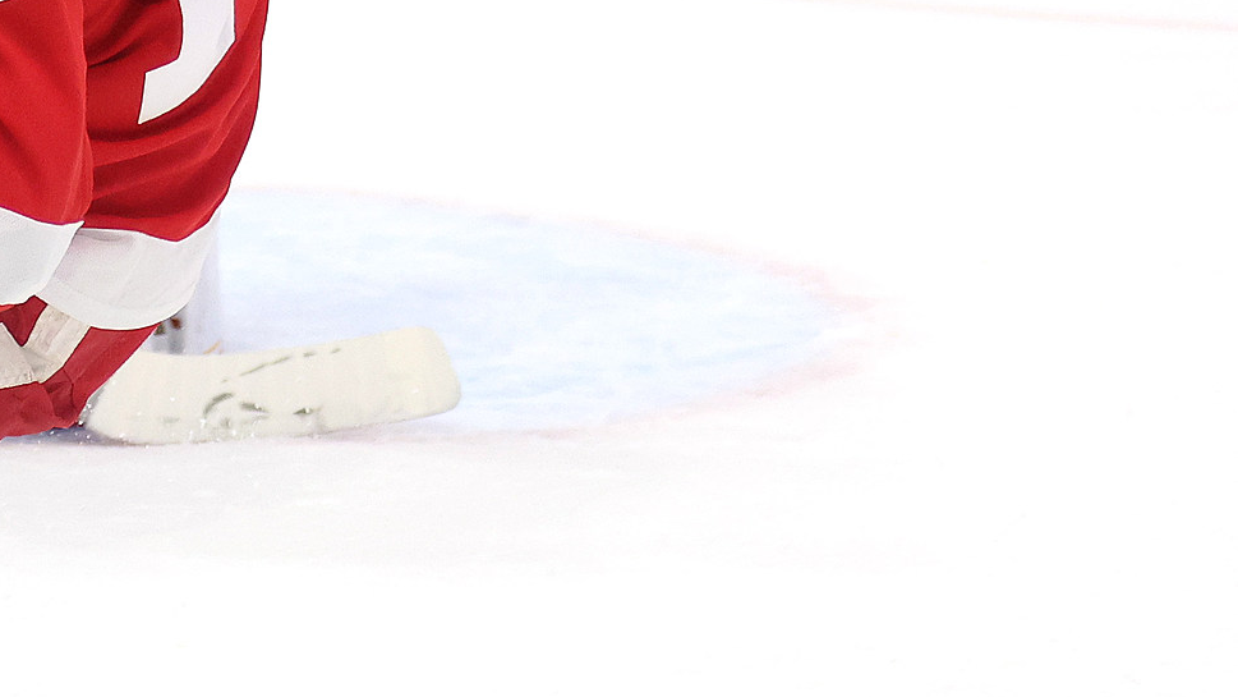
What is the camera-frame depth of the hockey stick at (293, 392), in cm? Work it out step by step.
Opposite edges: (82, 414), (459, 383)
Real size across the view: about 31.4 cm
Size in the image = sqrt((459 - 82)^2 + (414 - 383)^2) = 378 px
Focal length: about 7390 px
Depth = focal length * real size / size in the image = 7390 * 31.4 / 378 = 613.9 cm
